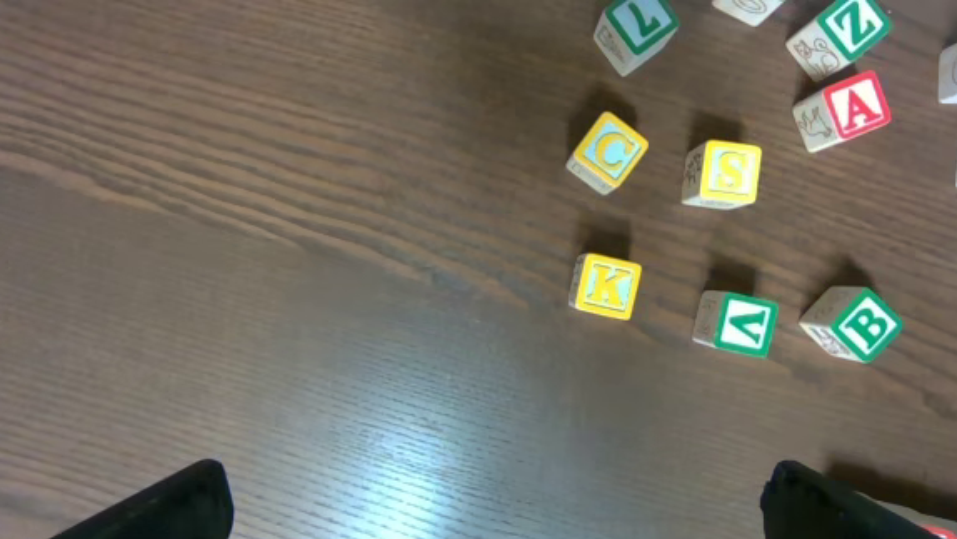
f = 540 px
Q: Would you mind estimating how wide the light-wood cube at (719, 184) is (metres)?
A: About 0.037 m.
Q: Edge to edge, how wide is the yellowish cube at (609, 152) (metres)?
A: About 0.030 m.
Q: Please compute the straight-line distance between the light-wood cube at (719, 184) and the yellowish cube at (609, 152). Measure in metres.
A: About 0.060 m.
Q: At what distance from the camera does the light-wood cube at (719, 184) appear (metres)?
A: About 0.283 m.
